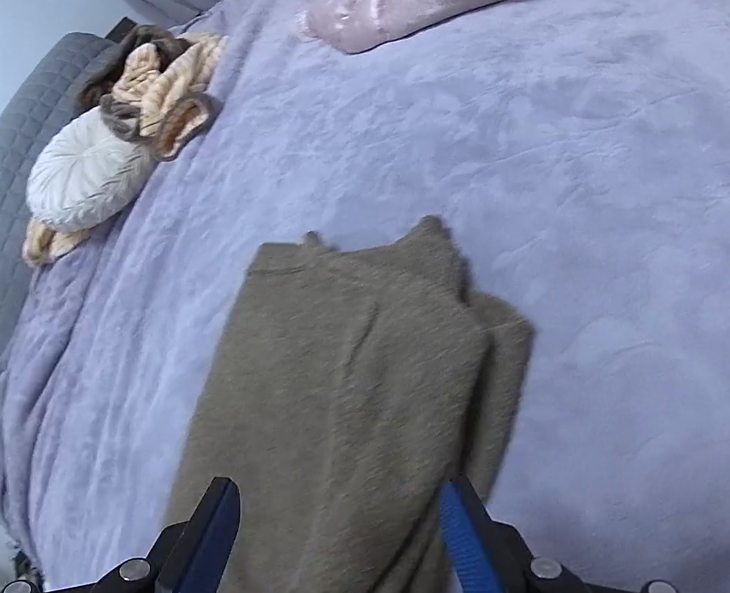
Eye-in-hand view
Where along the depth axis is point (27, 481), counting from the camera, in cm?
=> 67.0 centimeters
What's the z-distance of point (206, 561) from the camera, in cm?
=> 7.6 centimeters
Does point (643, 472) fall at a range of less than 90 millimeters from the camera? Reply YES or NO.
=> NO
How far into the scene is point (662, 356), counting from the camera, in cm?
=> 15.8 centimeters
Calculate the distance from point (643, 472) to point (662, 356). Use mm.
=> 52 millimeters
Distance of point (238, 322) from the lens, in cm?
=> 31.1 centimeters
